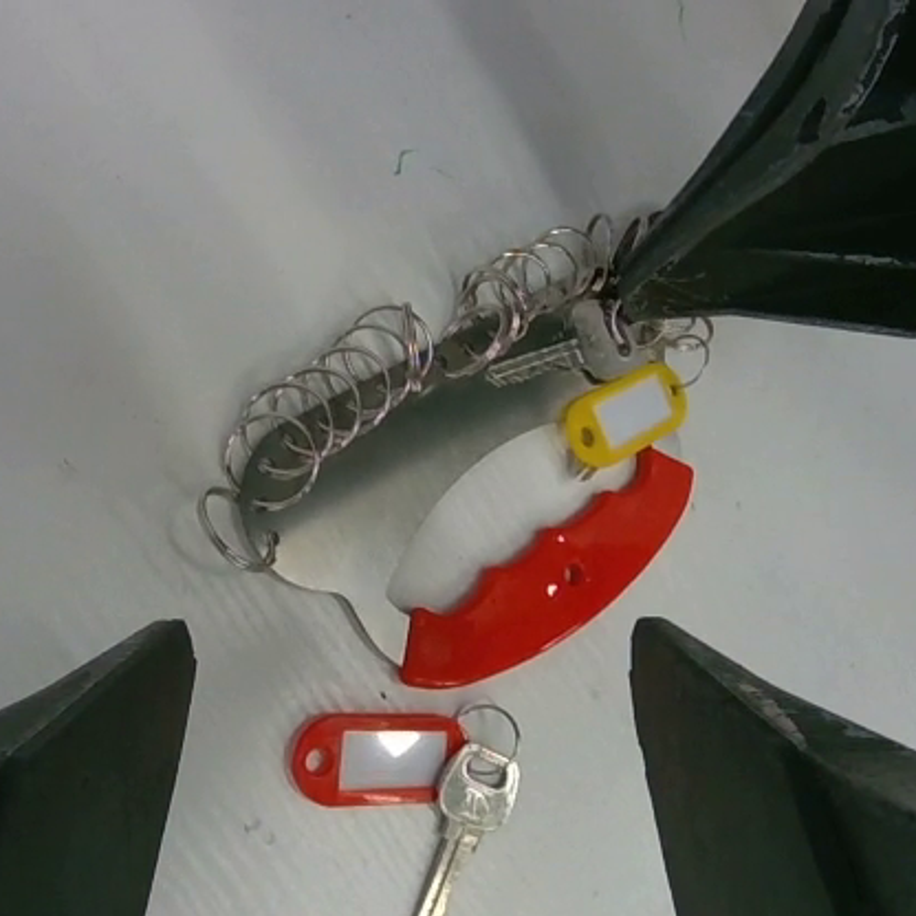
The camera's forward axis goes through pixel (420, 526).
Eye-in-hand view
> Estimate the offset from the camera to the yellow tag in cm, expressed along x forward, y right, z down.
(25.5, 6.0, -3.3)
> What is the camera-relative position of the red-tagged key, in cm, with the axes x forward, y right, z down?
(21.5, -0.4, 6.2)
